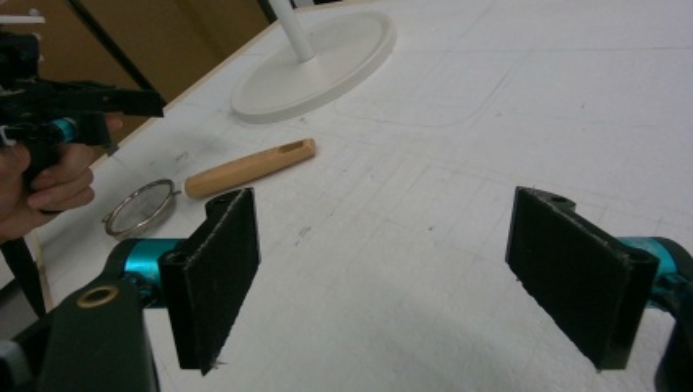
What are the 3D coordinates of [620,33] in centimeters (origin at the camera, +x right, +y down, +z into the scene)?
(18.7, -11.1, 24.0)

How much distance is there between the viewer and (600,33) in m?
0.25

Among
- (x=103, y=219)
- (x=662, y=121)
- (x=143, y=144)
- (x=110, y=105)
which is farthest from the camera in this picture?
(x=143, y=144)

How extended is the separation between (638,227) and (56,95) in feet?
1.34

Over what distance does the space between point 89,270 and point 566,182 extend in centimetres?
37.3

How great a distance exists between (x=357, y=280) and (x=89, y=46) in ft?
6.09

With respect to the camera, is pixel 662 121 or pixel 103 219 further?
pixel 103 219

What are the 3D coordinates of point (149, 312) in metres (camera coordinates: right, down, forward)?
(-0.134, 0.080, 0.241)

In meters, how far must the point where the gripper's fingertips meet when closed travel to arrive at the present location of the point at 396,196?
0.11

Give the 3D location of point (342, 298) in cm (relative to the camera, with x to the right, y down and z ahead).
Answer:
(-0.2, 5.4, 18.7)

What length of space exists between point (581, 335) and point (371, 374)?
0.331ft

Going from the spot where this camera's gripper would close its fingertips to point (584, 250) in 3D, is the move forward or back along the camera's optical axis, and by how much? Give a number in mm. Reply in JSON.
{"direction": "back", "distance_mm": 39}

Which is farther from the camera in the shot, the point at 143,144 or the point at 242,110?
the point at 143,144

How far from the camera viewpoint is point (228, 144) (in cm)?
37.4

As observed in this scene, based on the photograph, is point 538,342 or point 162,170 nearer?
point 538,342

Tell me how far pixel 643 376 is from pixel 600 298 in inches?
3.18

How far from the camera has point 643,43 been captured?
0.23m

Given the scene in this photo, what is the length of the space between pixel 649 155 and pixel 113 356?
0.726ft

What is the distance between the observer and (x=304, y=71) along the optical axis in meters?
0.40

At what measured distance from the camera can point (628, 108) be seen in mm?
195

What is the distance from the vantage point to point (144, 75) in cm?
167.3

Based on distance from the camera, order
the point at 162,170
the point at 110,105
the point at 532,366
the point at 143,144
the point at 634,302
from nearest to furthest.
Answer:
the point at 634,302, the point at 532,366, the point at 110,105, the point at 162,170, the point at 143,144

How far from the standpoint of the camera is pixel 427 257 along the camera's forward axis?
183mm

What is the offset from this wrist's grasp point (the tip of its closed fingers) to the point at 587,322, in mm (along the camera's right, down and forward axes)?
(41, 20, -39)

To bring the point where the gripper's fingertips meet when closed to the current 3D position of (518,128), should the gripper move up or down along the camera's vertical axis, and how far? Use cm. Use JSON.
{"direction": "up", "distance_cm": 4.8}

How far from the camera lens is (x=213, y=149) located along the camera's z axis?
14.98 inches

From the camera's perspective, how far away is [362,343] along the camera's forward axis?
16.6 cm
